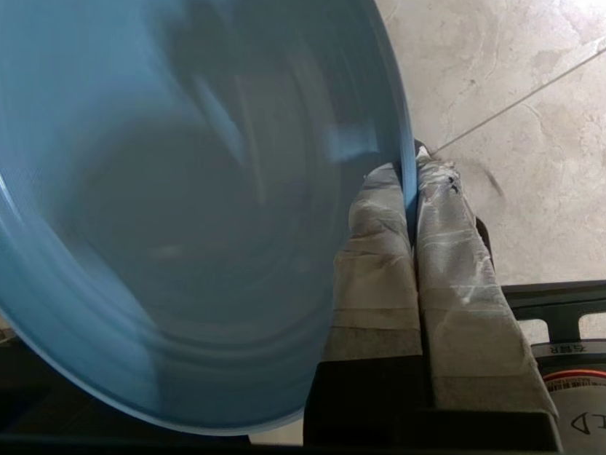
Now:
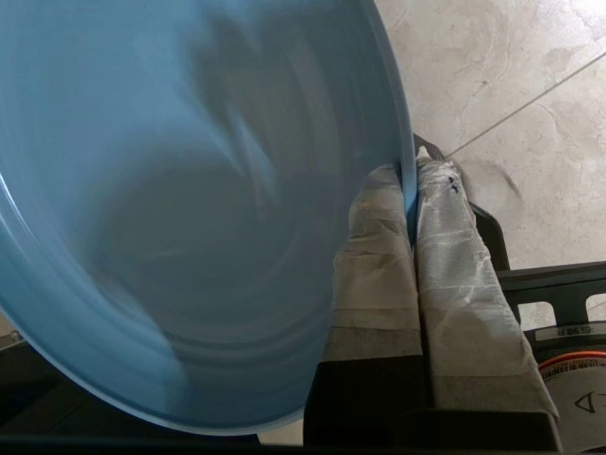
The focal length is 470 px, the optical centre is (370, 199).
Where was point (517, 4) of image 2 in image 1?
[508, 4]
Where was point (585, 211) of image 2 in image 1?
[565, 210]
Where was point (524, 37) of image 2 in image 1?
[514, 38]
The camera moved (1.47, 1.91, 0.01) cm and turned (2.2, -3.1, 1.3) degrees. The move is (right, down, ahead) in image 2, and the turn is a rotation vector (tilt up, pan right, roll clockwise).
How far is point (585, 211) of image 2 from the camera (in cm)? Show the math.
In image 1: (565, 210)
Lens distortion: small
Without the rotation = (565, 210) rotated by (-2.2, 3.1, -1.3) degrees = (596, 224)
Disparity in y = 224 - 211 = 13 px
Pixels from centre = 224 - 199 = 25 px
Depth = (focal length * move down - pixels from centre * move ahead) / disparity = (470 * 1.91 - 25 * 0.01) / 13 = (897.7 - 0.25) / 13 = 897.45 / 13 = 69.0 cm
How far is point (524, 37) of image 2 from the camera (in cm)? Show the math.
In image 1: (514, 38)
Lens distortion: small
Without the rotation = (514, 38) rotated by (-2.2, 3.1, -1.3) degrees = (537, 52)
Disparity in y = 52 - 37 = 15 px
Pixels from centre = 52 - 199 = -147 px
Depth = (focal length * move down - pixels from centre * move ahead) / disparity = (470 * 1.91 - (-147) * 0.01) / 15 = (897.7 - (-1.47)) / 15 = 899.17 / 15 = 59.9 cm
